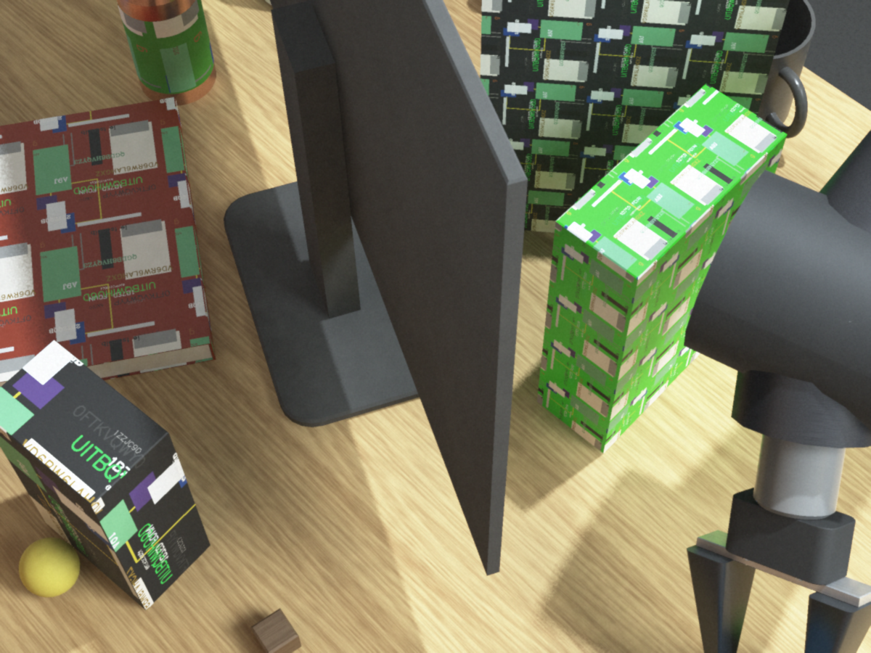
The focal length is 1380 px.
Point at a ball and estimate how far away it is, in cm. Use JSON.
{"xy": [49, 567], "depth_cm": 91.3}
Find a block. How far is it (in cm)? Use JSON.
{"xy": [276, 634], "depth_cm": 90.1}
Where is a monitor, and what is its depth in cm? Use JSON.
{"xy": [419, 228], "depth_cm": 70.8}
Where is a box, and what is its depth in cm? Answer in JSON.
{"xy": [644, 263], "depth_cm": 81.3}
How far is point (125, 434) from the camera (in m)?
0.818
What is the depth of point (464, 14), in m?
1.231
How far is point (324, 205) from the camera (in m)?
0.933
